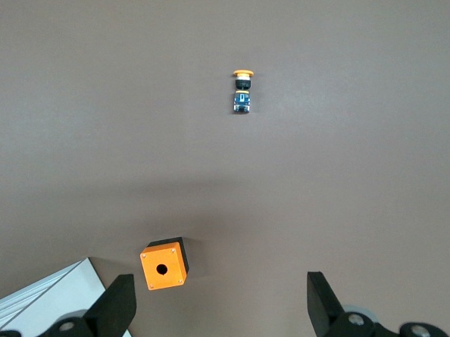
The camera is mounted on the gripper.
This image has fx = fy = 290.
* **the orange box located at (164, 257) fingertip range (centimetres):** 43
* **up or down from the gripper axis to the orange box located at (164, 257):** down
